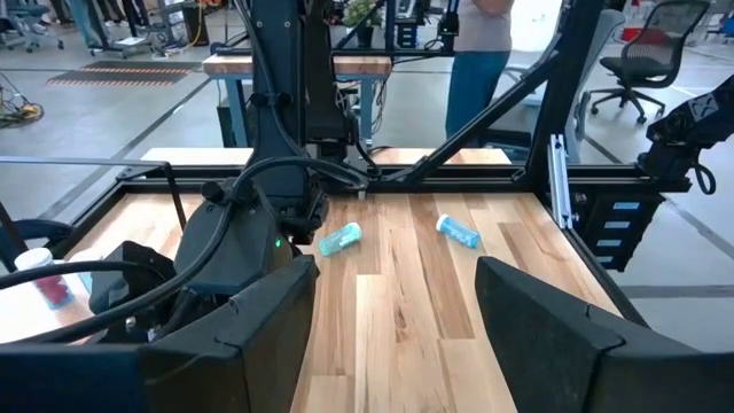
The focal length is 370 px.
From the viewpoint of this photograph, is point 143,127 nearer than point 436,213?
No

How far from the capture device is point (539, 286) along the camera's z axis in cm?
8.5

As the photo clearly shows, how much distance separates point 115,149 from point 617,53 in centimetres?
436.9

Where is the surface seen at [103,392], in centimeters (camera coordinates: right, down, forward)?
(-2.5, 1.7, 3.5)

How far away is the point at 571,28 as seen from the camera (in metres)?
0.504

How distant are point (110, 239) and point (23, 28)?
6.005m

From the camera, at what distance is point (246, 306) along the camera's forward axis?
7.2 centimetres

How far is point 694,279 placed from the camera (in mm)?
1630

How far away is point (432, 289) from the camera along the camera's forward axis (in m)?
0.467

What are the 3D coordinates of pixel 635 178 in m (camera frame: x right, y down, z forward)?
(0.483, -0.056, 0.666)

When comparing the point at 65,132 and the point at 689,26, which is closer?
the point at 65,132

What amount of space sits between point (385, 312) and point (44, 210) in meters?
2.390

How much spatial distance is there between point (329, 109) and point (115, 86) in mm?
4227

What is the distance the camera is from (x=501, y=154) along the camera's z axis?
777 mm

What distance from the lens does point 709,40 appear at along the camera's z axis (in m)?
5.169

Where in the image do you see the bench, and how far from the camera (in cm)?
[401,275], 48.8 cm

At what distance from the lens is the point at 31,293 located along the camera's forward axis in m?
0.395

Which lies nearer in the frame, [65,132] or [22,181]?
[22,181]
